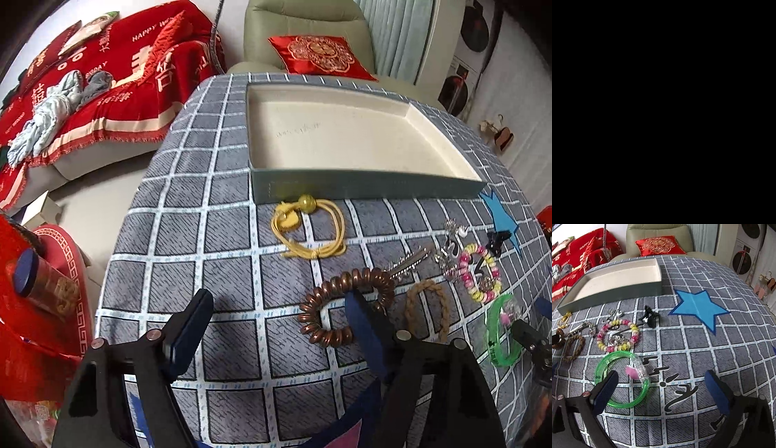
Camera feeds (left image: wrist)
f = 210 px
whether the empty cream-lined tray at x=346, y=186 is farther from the viewer than the spot at pixel x=423, y=120
Return a boolean.
False
What's the distance to the bead at x=308, y=203 from the camera position? Tell me briefly.
The bead at x=308, y=203 sits about 15.4cm away.
Could you estimate how far the spot at pixel x=278, y=263 is from the camera? Tell me briefly.
Close to 13.9cm.
At what distance from the camera does the spot at pixel x=237, y=307 appear? Tell me briefly.
Looks like 12.3cm.
Of the two, the spot at pixel x=169, y=106 and the spot at pixel x=266, y=233, which one is farther back? Tell me briefly.
The spot at pixel x=169, y=106 is more distant.
Between the spot at pixel x=330, y=346 and the spot at pixel x=166, y=93, how much farther out is the latter? Tell me briefly.
The spot at pixel x=166, y=93 is 47.3cm farther back.
